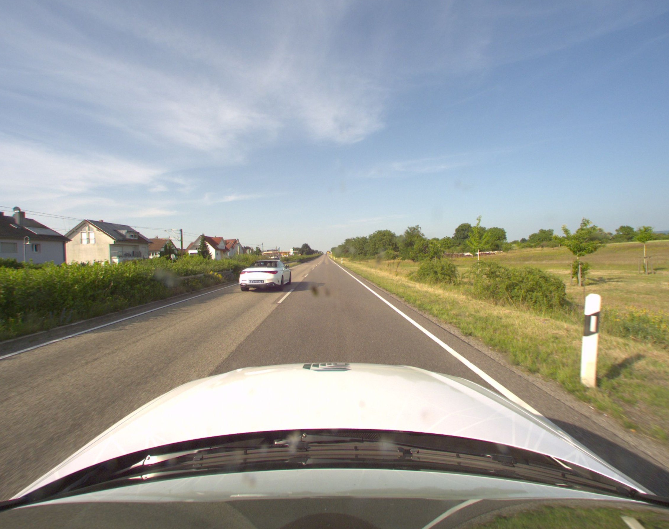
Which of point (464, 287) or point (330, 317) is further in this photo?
point (464, 287)

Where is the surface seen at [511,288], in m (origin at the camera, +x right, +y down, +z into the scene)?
(7.06, 0.95, 11.86)

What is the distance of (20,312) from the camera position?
5544 mm

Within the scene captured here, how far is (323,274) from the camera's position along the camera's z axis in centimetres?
2342

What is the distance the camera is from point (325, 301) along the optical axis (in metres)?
9.63

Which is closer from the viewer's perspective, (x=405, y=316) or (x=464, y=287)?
(x=405, y=316)

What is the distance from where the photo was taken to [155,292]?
30.3 ft

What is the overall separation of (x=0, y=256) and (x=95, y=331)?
46.8 m

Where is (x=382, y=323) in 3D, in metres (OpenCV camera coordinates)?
(1.05, 1.29, 6.46)

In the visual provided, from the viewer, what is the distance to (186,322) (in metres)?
6.75

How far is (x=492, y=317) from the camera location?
7263 mm

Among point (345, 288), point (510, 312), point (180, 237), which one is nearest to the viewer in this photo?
point (510, 312)

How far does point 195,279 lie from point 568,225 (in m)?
21.8

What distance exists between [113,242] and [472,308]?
65.4 meters

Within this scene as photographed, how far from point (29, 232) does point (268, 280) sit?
164ft

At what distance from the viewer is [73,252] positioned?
174ft

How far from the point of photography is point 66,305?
6295mm

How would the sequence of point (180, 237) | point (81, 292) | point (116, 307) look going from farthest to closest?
point (180, 237), point (116, 307), point (81, 292)

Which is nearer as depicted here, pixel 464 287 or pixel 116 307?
pixel 116 307

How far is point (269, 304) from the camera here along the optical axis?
9.05 m

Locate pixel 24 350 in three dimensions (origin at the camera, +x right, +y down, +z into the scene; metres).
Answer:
(-5.21, 1.43, 4.64)

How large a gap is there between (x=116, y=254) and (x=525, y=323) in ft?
226

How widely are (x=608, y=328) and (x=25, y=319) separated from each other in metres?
13.1
